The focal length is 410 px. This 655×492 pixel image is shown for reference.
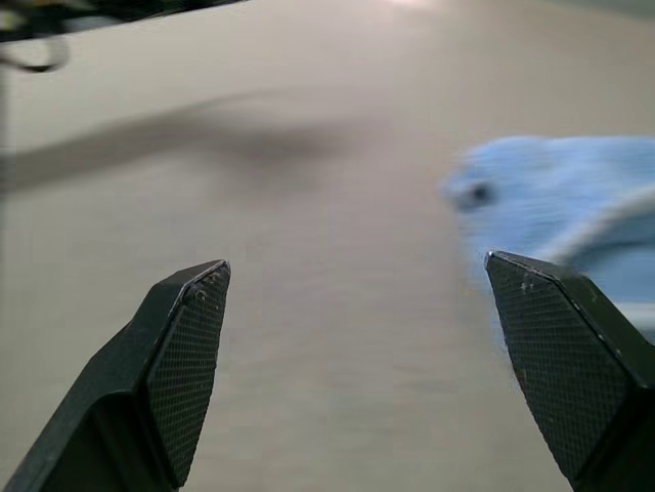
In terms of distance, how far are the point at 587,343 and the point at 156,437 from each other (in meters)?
0.071

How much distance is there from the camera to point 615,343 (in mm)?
62

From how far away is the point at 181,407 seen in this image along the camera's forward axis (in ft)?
0.233

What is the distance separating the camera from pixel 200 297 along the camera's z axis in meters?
0.084

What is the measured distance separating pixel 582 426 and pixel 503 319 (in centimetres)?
3.4

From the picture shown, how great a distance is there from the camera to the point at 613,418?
0.060 m

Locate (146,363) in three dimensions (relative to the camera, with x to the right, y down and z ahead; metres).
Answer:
(-0.027, 0.018, 0.061)

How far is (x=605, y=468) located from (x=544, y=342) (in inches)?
0.87

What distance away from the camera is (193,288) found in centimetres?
8.0

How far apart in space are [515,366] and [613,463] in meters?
0.031

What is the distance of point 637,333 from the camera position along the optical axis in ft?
0.213

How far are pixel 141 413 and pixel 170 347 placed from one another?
0.011m

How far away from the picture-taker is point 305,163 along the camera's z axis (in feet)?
0.955

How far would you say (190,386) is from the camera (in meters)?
0.075

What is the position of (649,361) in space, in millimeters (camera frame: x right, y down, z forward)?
(49, 17, 60)

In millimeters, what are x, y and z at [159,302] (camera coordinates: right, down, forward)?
(-29, 10, 73)

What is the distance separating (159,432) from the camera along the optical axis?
0.062 meters
